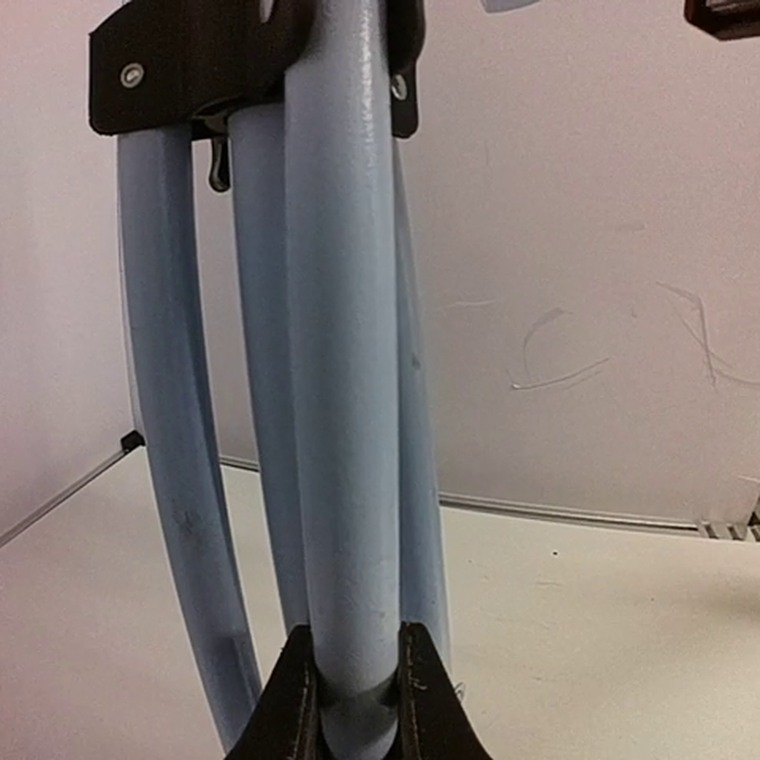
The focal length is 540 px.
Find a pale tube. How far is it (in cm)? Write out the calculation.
Location: (344, 396)
Opposite edges: (294, 381), (398, 378)
Size in pixels = √((398 - 294)² + (381 - 378)²) = 104 px
Physical size ≈ 1.2 cm
Depth = focal length × physical size / size in pixels = 540 × 1.2 / 104 = 6.2 cm
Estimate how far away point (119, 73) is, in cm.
6.7
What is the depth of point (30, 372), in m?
0.458
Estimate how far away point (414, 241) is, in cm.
49.2
